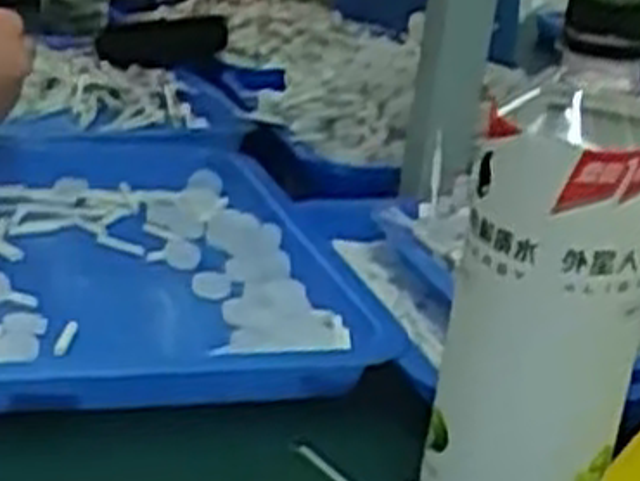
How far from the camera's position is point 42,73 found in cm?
102.3

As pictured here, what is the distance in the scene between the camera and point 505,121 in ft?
1.469

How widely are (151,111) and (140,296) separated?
0.362 metres

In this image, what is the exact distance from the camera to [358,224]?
77.9cm

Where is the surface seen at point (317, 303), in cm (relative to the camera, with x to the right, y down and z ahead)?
(-0.1, 3.4, 68.2)

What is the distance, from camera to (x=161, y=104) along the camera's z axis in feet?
3.356

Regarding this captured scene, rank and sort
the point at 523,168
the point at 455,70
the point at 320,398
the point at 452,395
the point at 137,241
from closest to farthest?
1. the point at 523,168
2. the point at 452,395
3. the point at 320,398
4. the point at 137,241
5. the point at 455,70

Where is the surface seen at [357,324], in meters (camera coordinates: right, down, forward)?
(0.018, 0.041, 0.623)

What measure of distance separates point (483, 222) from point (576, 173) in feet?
0.126

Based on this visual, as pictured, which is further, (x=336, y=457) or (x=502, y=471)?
(x=336, y=457)

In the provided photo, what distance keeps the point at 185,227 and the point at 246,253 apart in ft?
0.180

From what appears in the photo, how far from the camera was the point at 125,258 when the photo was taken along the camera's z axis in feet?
2.422

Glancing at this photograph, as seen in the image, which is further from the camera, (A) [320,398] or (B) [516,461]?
(A) [320,398]

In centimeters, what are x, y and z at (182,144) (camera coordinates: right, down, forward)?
(-9.5, -6.6, 88.3)

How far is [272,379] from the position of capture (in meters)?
0.583

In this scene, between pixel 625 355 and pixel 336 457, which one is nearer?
pixel 625 355

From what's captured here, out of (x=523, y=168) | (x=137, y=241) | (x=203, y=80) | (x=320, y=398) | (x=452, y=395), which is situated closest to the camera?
(x=523, y=168)

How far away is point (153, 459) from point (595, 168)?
0.232 metres

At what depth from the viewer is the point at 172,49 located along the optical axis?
3.508 feet

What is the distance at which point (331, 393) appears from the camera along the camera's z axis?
0.587 meters

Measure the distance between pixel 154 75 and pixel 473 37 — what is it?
303 mm

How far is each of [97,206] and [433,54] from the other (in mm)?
242

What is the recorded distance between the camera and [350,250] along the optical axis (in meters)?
0.759
